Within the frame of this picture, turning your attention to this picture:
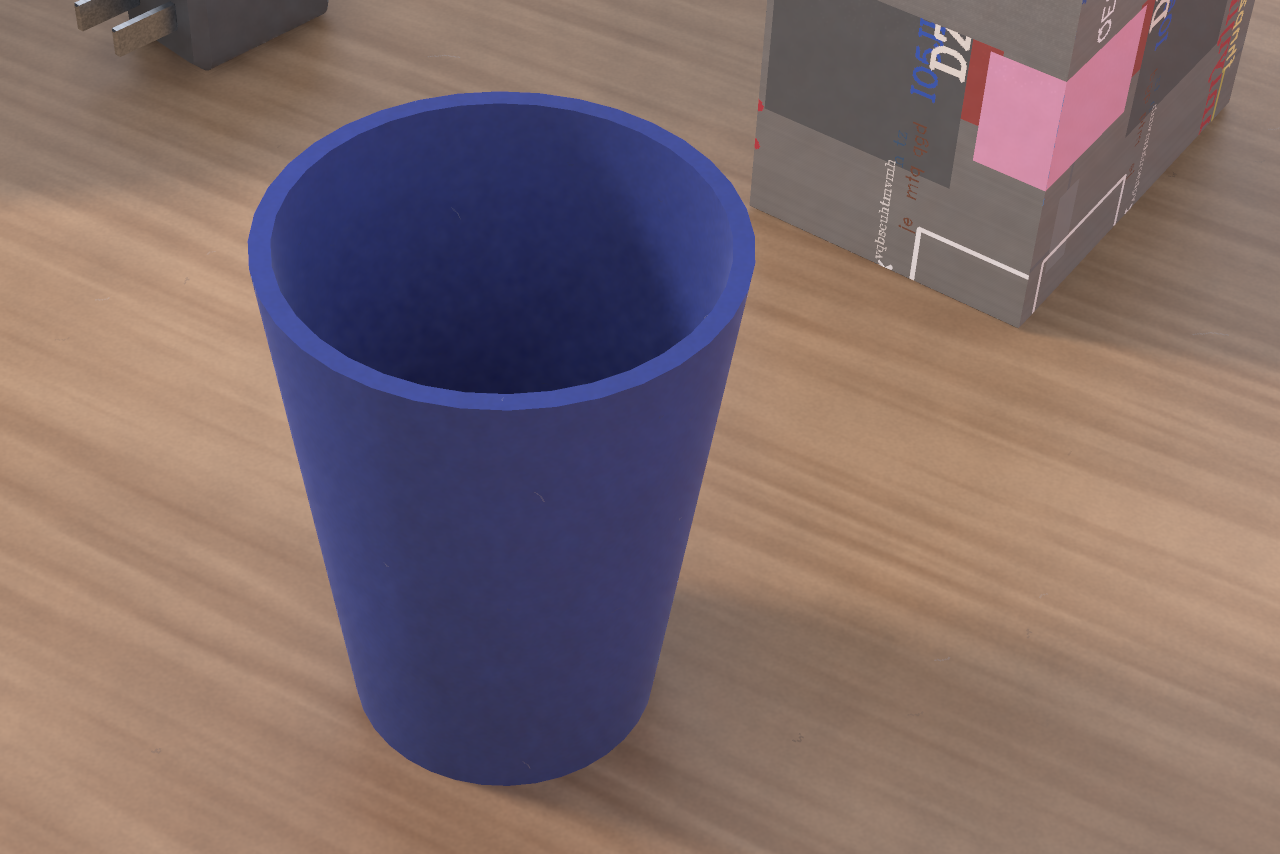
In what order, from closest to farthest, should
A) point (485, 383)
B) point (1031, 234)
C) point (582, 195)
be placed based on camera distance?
point (582, 195)
point (485, 383)
point (1031, 234)

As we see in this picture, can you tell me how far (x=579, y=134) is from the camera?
1.105 feet

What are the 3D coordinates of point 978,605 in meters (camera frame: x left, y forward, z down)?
(-0.056, 0.387, 0.030)

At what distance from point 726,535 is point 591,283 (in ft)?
0.213

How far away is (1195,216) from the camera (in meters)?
0.466

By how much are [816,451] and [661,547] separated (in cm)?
9.0

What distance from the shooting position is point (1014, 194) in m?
0.420

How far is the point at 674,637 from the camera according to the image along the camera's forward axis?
0.379m

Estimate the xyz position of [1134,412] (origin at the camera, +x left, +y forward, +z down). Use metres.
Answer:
(-0.090, 0.423, -0.003)

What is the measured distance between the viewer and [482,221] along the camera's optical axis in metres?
0.347

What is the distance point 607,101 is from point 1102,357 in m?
0.121

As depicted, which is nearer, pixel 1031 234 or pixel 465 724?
pixel 465 724

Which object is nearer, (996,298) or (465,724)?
(465,724)

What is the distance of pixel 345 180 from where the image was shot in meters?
0.331

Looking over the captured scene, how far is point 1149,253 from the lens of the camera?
457 millimetres

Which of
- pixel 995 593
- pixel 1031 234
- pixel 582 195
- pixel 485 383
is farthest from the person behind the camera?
pixel 1031 234

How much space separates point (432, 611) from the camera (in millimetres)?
323

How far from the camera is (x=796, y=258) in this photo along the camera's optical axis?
0.452 metres

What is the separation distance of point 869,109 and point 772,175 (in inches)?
1.22

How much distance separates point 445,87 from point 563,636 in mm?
192

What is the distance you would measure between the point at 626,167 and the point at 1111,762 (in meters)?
0.121

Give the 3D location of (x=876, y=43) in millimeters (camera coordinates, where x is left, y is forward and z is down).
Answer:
(-43, 420, -69)
